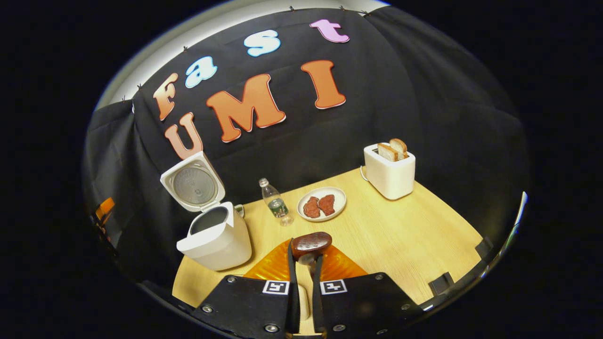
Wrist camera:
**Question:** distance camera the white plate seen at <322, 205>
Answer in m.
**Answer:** 0.554 meters

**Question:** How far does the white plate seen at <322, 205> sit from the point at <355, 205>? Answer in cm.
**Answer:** 12.6 centimeters

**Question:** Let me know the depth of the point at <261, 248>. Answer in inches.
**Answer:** 17.7 inches

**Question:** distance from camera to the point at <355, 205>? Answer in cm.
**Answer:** 51.0 centimeters

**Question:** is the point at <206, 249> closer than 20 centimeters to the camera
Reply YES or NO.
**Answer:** NO

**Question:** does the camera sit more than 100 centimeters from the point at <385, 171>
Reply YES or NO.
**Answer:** NO

